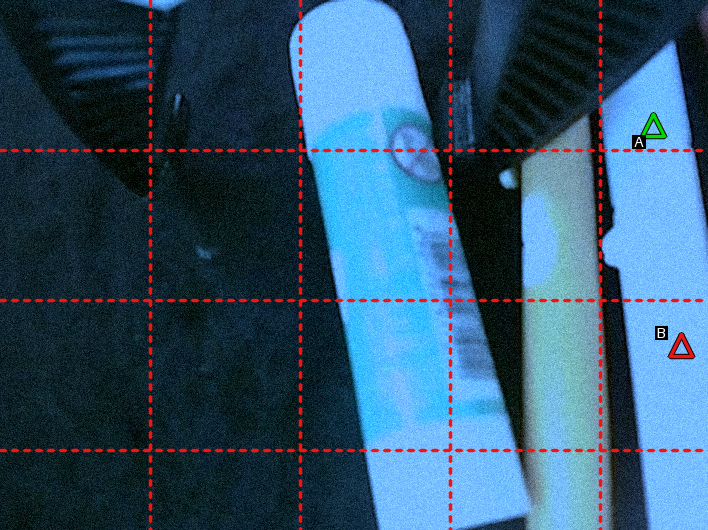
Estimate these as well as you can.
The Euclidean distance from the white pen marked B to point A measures 4.0 cm.
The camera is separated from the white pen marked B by 11.2 cm.
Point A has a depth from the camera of 12.3 cm.
